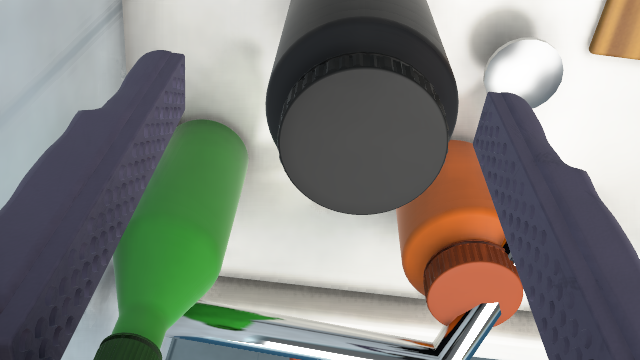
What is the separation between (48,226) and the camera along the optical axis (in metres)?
0.095

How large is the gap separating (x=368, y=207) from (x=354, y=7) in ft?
0.300

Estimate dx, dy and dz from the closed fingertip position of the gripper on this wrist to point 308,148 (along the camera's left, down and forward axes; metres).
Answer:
(0.009, 0.008, 0.097)

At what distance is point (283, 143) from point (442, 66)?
3.12 inches

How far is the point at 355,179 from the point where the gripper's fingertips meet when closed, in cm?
10.7

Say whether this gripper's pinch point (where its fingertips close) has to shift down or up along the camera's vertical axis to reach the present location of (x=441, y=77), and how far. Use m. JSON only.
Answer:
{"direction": "up", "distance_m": 0.024}

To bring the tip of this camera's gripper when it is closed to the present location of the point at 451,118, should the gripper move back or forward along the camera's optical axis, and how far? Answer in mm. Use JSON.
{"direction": "forward", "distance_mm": 117}

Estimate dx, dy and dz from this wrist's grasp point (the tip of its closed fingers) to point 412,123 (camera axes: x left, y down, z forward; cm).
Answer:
(-3.5, -0.2, 8.8)

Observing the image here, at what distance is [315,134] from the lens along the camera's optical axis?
0.851 ft

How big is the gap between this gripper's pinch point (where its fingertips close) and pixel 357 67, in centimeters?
8.0

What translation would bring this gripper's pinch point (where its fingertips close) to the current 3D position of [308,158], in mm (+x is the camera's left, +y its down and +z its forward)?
(9, 12, 99)

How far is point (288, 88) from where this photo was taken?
0.899ft

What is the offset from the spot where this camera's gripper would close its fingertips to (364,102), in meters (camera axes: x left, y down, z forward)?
(-0.015, -0.010, 0.084)

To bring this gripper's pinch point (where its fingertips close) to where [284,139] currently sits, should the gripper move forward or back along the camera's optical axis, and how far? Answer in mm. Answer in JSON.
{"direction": "forward", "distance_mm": 95}

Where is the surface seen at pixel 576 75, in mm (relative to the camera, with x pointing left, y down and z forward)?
(-181, -74, 430)

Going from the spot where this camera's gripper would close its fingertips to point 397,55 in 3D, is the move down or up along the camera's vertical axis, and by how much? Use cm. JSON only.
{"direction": "up", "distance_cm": 3.2}

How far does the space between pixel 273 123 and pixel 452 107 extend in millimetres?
84

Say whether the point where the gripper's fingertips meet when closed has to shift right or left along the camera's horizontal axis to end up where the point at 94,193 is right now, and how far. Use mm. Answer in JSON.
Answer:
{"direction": "left", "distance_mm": 43}

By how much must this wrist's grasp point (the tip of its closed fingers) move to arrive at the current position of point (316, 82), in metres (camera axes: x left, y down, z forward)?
(0.005, -0.018, 0.080)

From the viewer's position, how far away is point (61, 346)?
0.312 ft
